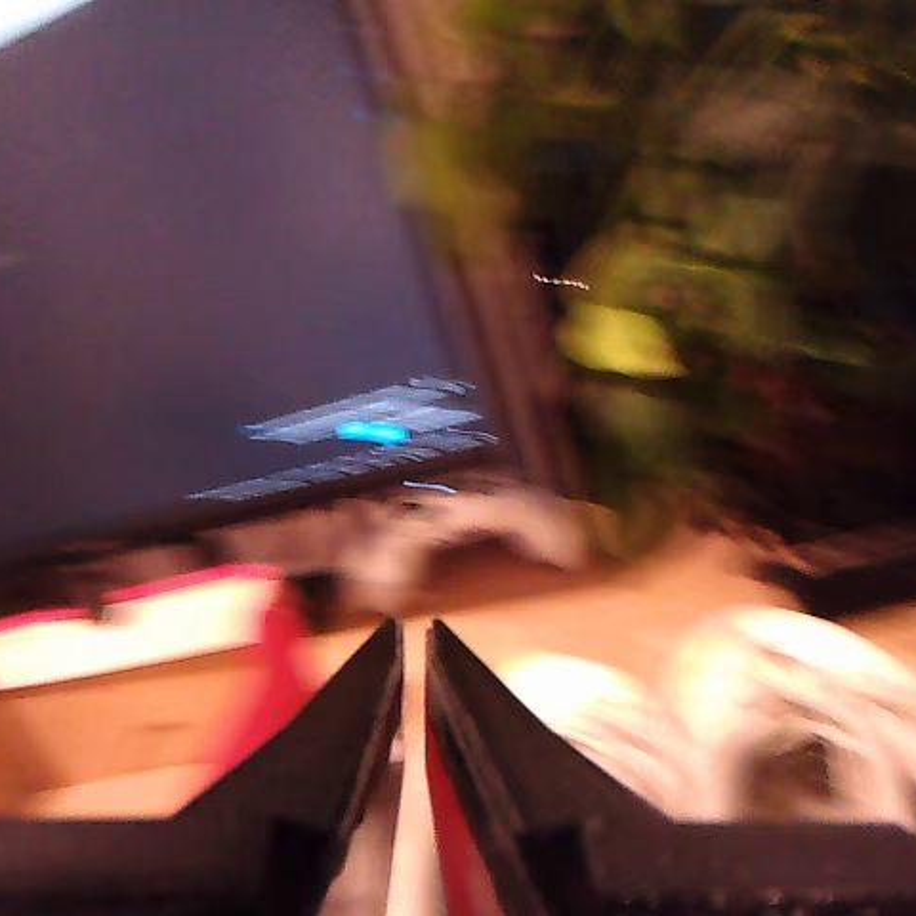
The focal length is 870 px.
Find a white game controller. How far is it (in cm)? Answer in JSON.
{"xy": [384, 563], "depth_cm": 60.3}
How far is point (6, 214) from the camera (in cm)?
49.7
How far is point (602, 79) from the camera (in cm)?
43.7
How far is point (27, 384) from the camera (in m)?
0.528
